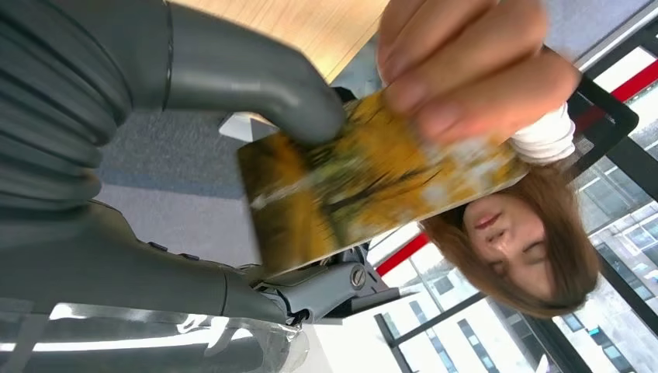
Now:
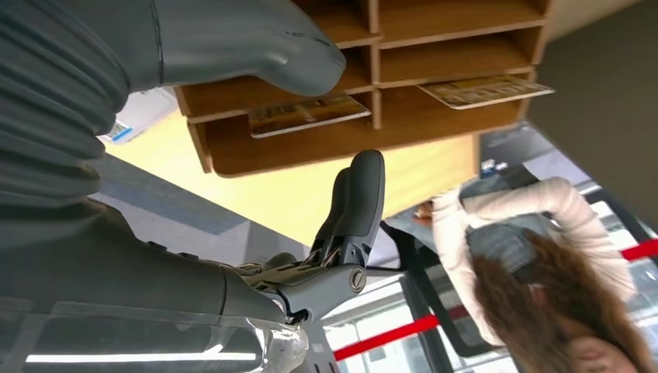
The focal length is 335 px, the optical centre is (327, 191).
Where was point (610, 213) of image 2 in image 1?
[647, 57]
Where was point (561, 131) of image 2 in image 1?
out of view
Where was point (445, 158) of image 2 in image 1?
out of view
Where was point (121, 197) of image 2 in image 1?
[133, 184]
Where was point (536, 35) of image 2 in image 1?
out of view
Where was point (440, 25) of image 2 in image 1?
out of view
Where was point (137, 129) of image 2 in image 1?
out of view
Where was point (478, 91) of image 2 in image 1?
out of view
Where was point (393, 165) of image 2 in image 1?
out of view
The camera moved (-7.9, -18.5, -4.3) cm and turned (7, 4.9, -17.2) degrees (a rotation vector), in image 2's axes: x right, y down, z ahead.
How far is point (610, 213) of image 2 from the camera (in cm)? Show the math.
Same point in image 1: (647, 57)
Lens distortion: small
With the camera's turn undone = (647, 57) rotated by (-7, -4.9, 17.2) degrees = (607, 195)
Shift in y = 195 - 213 = -18 px
Pixels from centre = 195 - 191 = 4 px
Depth = (focal length * move down - pixels from centre * move ahead) / shift = (335 * (-18.5) - 4 * (-4.3)) / (-18) = (-6197.5 - (-17.2)) / (-18) = -6180.3 / (-18) = 343.4 cm
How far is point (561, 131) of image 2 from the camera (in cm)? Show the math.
Same point in image 1: out of view, so can't triangulate
Depth: about 24.5 cm
